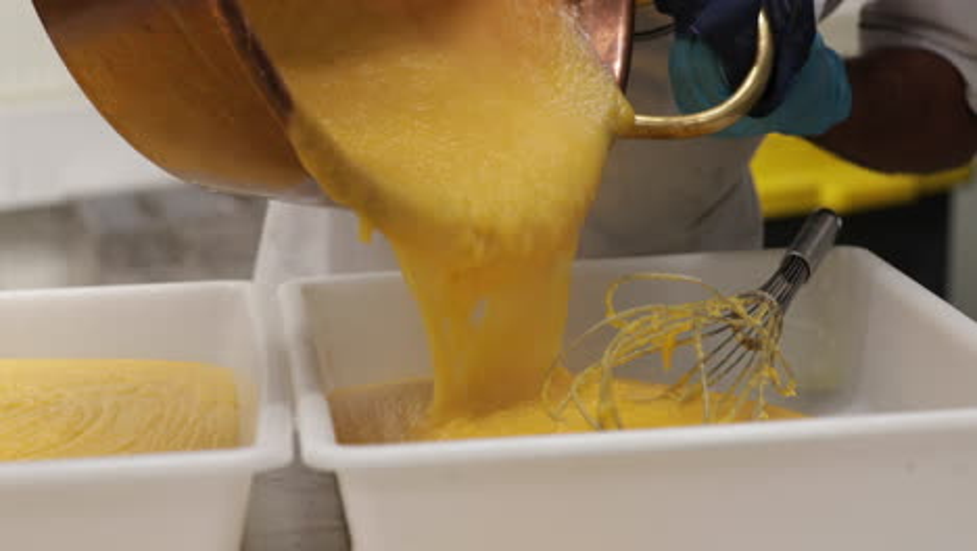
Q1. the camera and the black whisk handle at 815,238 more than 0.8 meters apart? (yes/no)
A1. yes

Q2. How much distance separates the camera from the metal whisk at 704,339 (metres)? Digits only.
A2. 1.64

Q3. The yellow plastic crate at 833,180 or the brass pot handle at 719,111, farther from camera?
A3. yellow plastic crate

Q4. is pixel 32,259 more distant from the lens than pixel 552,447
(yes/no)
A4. yes

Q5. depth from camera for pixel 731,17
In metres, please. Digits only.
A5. 1.54

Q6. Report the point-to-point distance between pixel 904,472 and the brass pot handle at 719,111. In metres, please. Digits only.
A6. 0.34

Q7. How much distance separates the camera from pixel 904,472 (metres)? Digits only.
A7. 1.30

